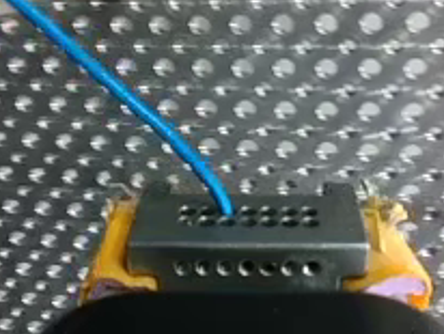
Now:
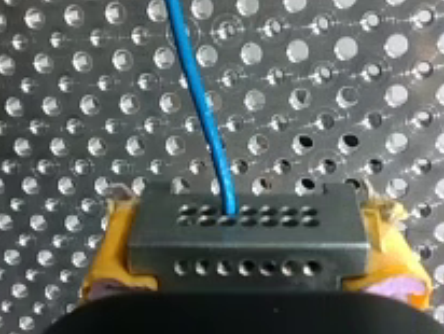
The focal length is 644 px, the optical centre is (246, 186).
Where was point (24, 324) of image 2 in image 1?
out of view
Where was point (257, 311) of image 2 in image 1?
on the gripper
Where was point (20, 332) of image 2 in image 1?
out of view
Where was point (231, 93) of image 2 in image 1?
out of view
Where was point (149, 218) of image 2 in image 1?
on the gripper
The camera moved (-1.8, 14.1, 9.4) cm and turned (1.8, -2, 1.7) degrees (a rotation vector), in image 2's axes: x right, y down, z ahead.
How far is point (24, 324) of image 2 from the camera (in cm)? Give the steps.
Match in image 1: out of view, so can't triangulate
Estimated depth ≈ 36.2 cm
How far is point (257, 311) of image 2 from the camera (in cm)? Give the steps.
Match in image 1: it moves with the camera, so can't triangulate
Estimated depth ≈ 8.7 cm
